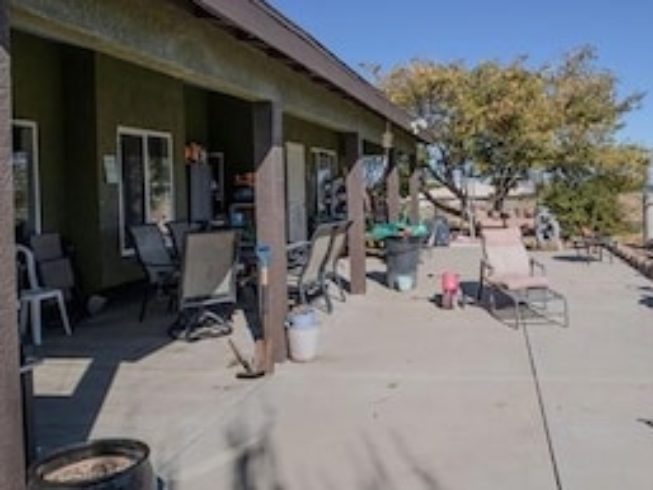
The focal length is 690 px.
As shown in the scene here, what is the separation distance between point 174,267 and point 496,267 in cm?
393

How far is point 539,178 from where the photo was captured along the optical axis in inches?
803

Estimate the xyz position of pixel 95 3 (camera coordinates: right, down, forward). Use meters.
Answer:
(-1.19, -1.31, 3.98)

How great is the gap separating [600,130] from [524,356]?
612 inches

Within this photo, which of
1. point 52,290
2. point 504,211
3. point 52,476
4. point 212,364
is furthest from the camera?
point 504,211

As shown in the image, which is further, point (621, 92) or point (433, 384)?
point (621, 92)

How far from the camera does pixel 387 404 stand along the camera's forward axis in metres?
5.36

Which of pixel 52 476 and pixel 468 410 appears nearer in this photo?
pixel 52 476

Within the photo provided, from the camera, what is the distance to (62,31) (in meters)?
3.86

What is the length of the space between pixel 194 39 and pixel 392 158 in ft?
30.7

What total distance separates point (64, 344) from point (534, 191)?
16.0 m

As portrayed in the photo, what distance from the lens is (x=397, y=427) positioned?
4.85 metres

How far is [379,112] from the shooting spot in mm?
11541

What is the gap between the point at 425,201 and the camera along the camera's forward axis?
24.1m

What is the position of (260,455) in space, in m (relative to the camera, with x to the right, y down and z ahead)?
(-0.35, 1.28, 4.55)

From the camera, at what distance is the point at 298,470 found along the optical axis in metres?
4.27

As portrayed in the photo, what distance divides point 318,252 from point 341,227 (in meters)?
0.86

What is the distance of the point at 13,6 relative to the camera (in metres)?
3.30

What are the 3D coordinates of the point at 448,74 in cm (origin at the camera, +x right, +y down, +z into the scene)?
(381, -522, 2057)

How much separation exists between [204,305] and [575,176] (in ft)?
47.7

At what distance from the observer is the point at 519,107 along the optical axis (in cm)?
1776

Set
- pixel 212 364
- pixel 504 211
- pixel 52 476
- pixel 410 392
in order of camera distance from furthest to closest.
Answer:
pixel 504 211 > pixel 212 364 > pixel 410 392 > pixel 52 476

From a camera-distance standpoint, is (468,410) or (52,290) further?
(52,290)
